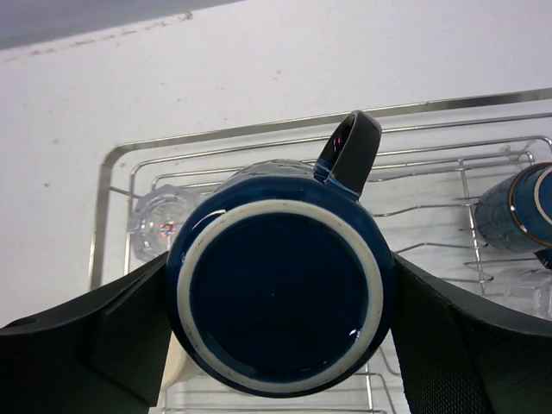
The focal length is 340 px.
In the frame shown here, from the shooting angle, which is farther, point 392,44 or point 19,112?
point 19,112

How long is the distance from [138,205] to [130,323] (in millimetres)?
188

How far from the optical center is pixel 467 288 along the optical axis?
320 millimetres

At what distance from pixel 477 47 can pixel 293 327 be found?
16.14 inches

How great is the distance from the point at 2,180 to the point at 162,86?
0.787ft

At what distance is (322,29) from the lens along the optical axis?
1.351 feet

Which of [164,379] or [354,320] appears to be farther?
[164,379]

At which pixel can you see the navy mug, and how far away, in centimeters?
(280, 293), 10.7 centimeters

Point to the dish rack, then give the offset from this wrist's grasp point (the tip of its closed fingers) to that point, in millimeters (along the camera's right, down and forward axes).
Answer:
(108,185), offset (-147, -40, 137)

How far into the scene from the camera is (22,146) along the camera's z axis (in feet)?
1.44

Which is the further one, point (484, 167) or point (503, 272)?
point (484, 167)

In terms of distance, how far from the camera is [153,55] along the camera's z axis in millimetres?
440

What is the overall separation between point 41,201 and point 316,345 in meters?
0.44

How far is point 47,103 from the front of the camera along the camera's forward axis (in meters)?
0.45

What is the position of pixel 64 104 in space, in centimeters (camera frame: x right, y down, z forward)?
(-28.9, -14.2, 44.3)

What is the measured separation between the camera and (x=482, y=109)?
35.6cm

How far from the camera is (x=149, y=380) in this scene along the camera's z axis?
0.11m

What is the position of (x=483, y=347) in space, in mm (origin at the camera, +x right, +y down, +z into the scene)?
(43, 29, 71)

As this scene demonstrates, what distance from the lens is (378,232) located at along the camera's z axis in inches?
4.33
